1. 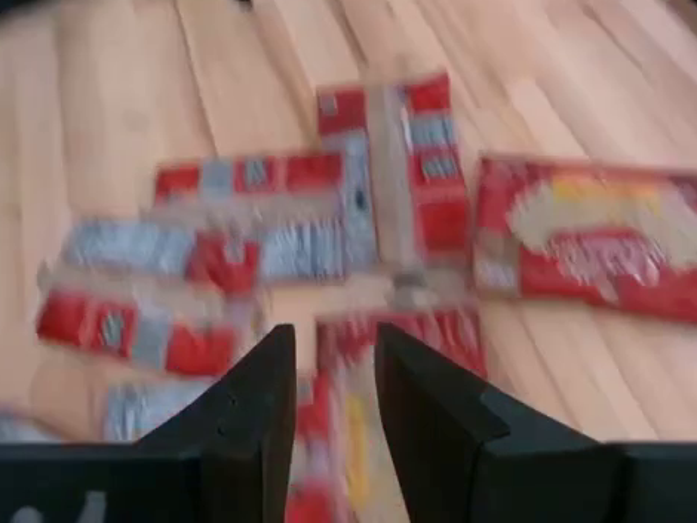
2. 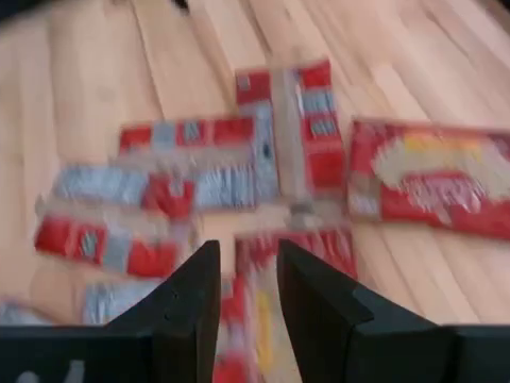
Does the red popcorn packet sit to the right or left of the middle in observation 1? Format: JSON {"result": "right"}
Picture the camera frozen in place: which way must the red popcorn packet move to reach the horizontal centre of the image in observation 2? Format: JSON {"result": "left"}
